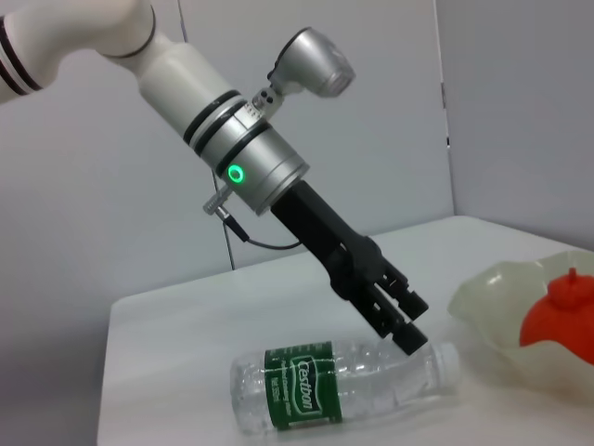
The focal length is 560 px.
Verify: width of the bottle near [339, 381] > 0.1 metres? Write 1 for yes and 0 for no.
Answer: 0
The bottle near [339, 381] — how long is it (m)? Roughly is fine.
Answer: 0.18
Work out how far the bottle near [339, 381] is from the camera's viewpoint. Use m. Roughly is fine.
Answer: 0.43
